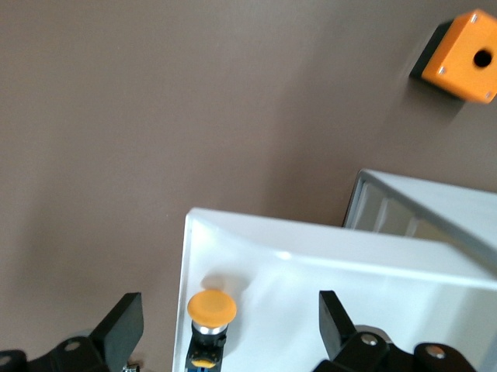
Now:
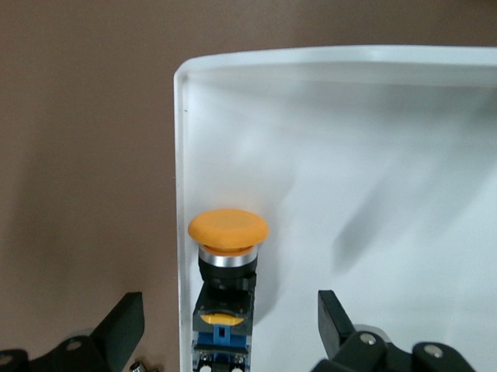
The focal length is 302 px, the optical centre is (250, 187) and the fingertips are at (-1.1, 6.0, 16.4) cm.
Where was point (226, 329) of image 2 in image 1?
[205, 368]
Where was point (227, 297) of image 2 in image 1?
[208, 349]
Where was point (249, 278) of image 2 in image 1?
[222, 339]
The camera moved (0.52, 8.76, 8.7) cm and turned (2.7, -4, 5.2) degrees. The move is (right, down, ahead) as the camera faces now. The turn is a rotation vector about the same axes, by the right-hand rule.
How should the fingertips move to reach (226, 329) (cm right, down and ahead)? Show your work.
In image 1: (205, 368)
Lens distortion: small
Without the rotation = (205, 368) rotated by (-2.7, 4, -5.2) degrees = (243, 389)
Parallax in y = 389 − 329 = 60 px
Pixels from centre = 389 − 187 = 202 px
Depth = (focal length × move down − pixels from centre × move ahead) / parallax = (302 × 8.76 − 202 × 8.7) / 60 = (2645.52 − 1757.4) / 60 = 888.12 / 60 = 14.8 cm
Right of the camera = (x − centre x) × depth / focal length = (226 − 250) × 14.8 / 302 = -1.2 cm
Down from the camera = (y − centre y) × depth / focal length = (329 − 187) × 14.8 / 302 = 7.0 cm
Offset = (right, down, depth) − fingertips = (-1.2, 7.0, 14.8) − (-1.1, 6.0, 16.4) = (-0.1, 1.0, -1.6) cm
Is that point where the fingertips would close? yes
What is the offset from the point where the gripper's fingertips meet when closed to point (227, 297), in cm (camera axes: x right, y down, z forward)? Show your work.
In image 1: (208, 349)
Lens distortion: small
Without the rotation = (208, 349) rotated by (-2.7, 4, -5.2) degrees = (244, 369)
Parallax in y = 369 − 297 = 72 px
Pixels from centre = 369 − 187 = 182 px
Depth = (focal length × move down − pixels from centre × move ahead) / parallax = (302 × 8.76 − 182 × 8.7) / 72 = (2645.52 − 1583.4) / 72 = 1062.12 / 72 = 14.8 cm
Right of the camera = (x − centre x) × depth / focal length = (227 − 250) × 14.8 / 302 = -1.1 cm
Down from the camera = (y − centre y) × depth / focal length = (297 − 187) × 14.8 / 302 = 5.4 cm
Offset = (right, down, depth) − fingertips = (-1.1, 5.4, 14.8) − (-1.1, 6.0, 16.4) = (0.0, -0.6, -1.6) cm
Is that point where the fingertips would close? yes
